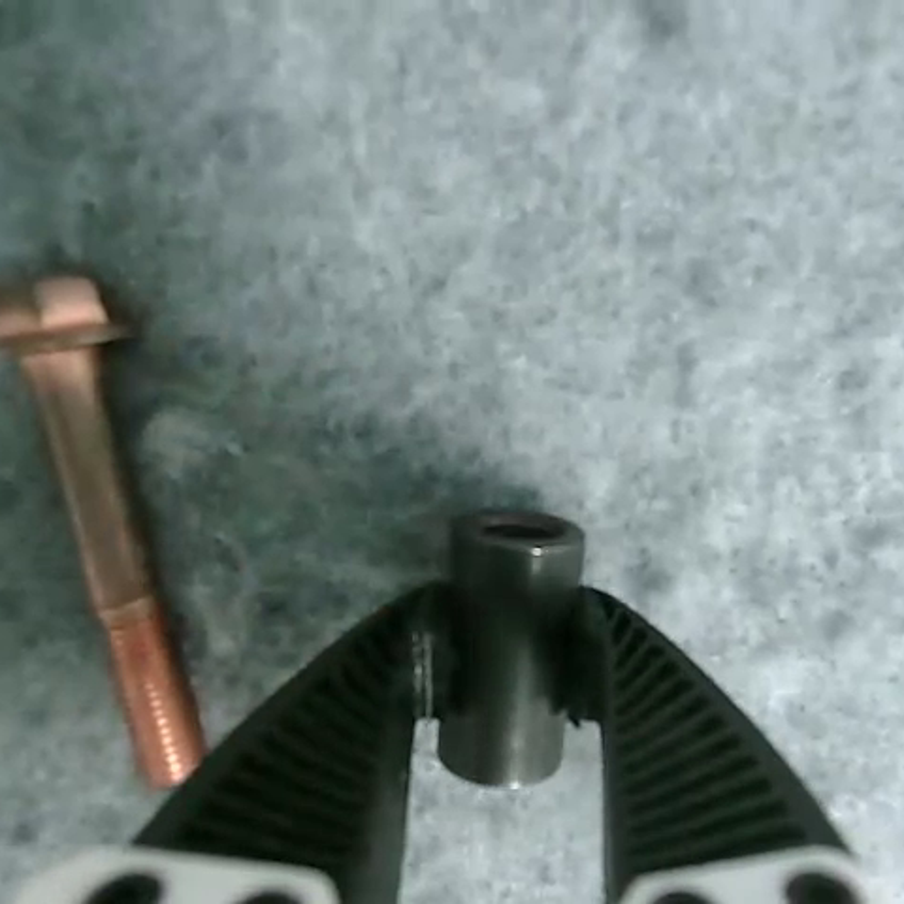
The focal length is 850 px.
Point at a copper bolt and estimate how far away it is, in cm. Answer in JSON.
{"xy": [53, 324], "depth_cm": 11.0}
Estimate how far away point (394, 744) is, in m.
0.10
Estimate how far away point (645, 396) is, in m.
0.12
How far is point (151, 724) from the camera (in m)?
0.12
